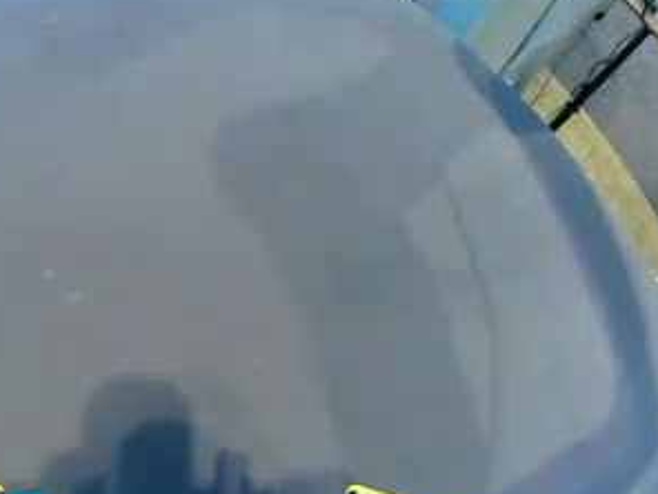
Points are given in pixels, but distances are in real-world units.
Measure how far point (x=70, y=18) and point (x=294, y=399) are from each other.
42.0cm
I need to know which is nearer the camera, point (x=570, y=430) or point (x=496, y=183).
Point (x=570, y=430)
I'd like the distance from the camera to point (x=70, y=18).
39.0cm
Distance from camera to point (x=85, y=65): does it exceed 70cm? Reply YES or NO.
NO
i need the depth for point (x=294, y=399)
30.4cm
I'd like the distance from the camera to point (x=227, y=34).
43.3cm
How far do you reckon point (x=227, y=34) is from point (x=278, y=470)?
39.4cm
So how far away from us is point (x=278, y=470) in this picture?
28.1cm
